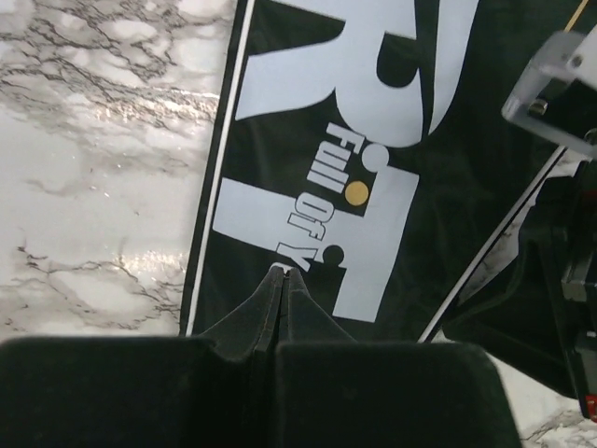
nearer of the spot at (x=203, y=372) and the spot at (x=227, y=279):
The spot at (x=203, y=372)
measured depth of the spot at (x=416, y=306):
8.7 inches
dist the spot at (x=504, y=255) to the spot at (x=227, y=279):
7.1 inches
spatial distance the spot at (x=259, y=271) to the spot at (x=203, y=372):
6.8 inches
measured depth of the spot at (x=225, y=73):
7.5 inches
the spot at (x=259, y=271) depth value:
8.4 inches
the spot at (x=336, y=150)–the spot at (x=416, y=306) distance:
4.1 inches
